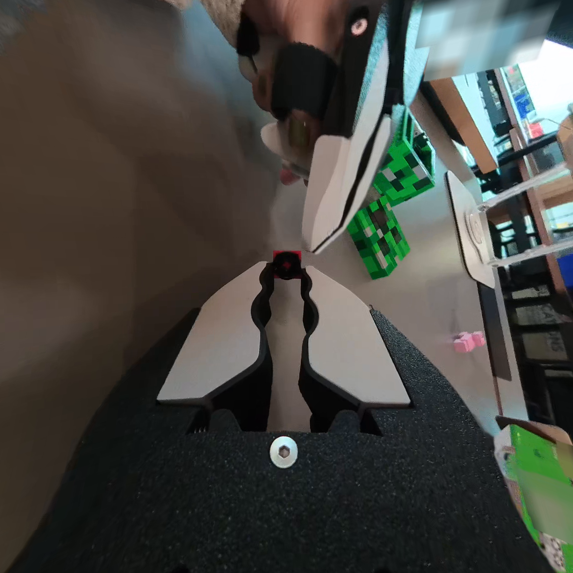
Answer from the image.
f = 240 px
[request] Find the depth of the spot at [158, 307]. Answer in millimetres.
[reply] 113
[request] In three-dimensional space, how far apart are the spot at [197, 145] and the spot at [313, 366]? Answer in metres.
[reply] 0.143
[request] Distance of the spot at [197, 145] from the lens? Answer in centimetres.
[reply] 14.4
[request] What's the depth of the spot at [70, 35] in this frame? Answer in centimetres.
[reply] 11.4
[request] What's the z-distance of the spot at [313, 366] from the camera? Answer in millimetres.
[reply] 72
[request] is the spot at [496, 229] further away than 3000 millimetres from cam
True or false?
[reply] False
